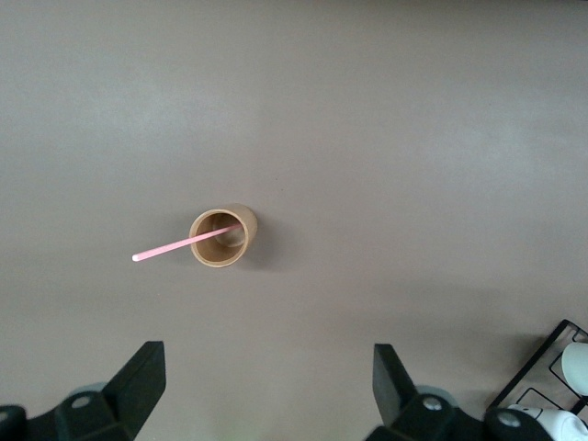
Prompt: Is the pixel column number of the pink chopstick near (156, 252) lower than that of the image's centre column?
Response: yes

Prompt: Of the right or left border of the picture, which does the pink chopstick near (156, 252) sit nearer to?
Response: left

